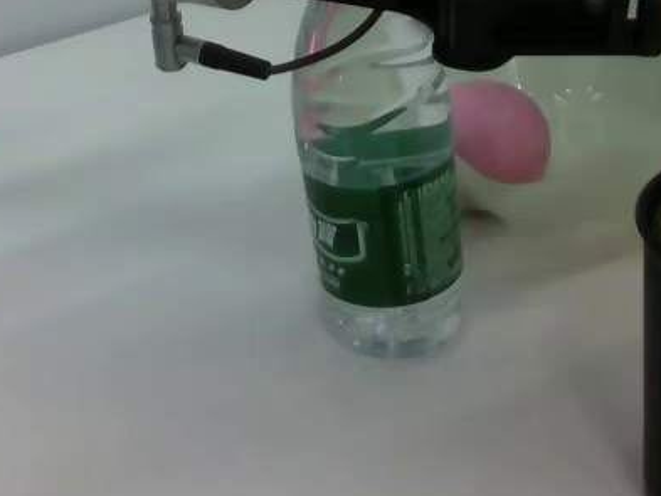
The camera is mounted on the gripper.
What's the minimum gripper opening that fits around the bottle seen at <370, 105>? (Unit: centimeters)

5.6 cm

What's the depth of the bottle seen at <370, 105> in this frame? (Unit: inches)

14.2 in

